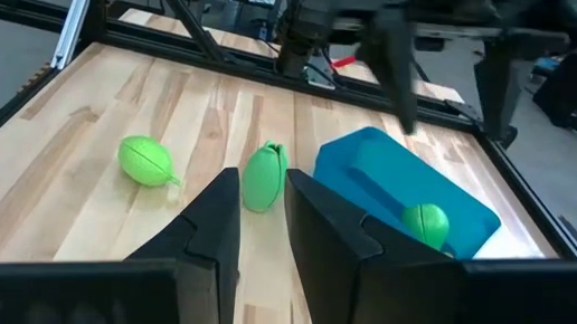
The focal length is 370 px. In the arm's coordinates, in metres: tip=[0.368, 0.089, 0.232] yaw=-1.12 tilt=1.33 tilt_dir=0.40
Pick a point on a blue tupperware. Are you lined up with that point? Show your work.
Blue tupperware: pixel (406, 196)
Where the gripper would land if lowered straight down: below the image
Gap right in the image ≈ 0.261 m
Gap up in the image ≈ 0.258 m
Image right, in the arm's axes = (cos(yaw), sin(yaw)) = (cos(-1.12), sin(-1.12)) = (0.436, -0.900)
Image up, in the arm's axes = (-sin(yaw), cos(yaw)) = (0.900, 0.436)
Move = gap right * image right + gap up * image up = 0.261 * (0.436, -0.900) + 0.258 * (0.900, 0.436) = (0.346, -0.122) m
Goal = tip + move = (0.368, 0.089) + (0.346, -0.122) = (0.714, -0.033) m
Length of the move = sqrt(0.346^2 + (-0.122)^2) = 0.367 m
Lined up (within 0.02 m)? 0.367 >= 0.02, so no
